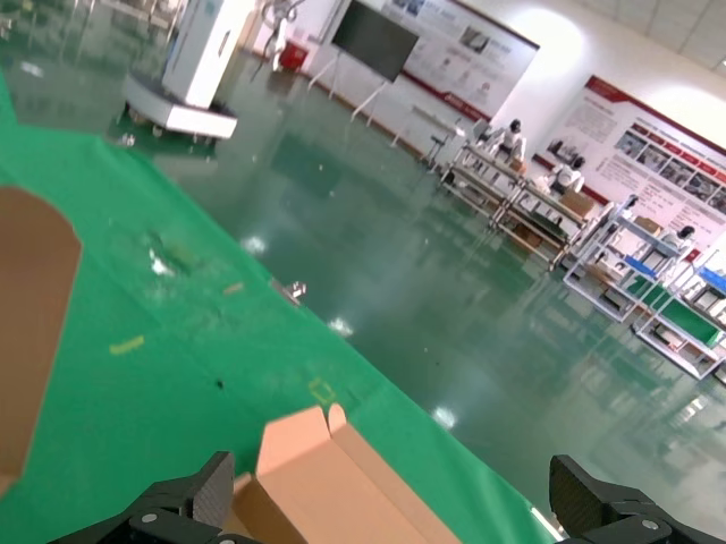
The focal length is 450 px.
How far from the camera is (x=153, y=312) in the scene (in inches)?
24.61

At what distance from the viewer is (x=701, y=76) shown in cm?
516.5

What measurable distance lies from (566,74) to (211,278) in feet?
20.274

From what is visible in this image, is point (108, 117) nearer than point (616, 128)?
Yes

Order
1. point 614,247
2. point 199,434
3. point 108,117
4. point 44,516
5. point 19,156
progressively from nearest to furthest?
point 44,516, point 199,434, point 19,156, point 108,117, point 614,247

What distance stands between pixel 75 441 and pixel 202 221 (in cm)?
56.1

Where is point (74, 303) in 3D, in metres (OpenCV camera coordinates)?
(-0.372, 0.036, 0.563)

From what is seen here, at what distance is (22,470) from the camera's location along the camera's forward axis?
0.367 m

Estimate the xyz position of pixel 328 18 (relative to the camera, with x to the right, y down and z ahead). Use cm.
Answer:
(-52.5, -363.3, 624.7)

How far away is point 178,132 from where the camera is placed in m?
2.913

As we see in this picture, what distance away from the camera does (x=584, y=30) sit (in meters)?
5.481

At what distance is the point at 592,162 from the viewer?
5.658 m

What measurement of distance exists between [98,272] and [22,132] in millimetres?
420

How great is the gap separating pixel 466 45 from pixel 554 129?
5.380ft

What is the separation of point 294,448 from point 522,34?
652.3cm

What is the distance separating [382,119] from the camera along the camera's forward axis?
21.397 ft

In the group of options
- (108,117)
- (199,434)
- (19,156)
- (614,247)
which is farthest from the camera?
(614,247)

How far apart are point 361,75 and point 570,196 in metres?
3.360

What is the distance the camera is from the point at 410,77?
20.701ft

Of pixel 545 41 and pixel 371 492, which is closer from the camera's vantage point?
pixel 371 492

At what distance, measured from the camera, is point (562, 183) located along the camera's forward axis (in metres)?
5.417

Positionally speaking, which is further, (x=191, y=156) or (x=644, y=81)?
(x=644, y=81)

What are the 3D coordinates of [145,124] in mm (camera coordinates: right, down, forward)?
(-1399, -961, 2807)
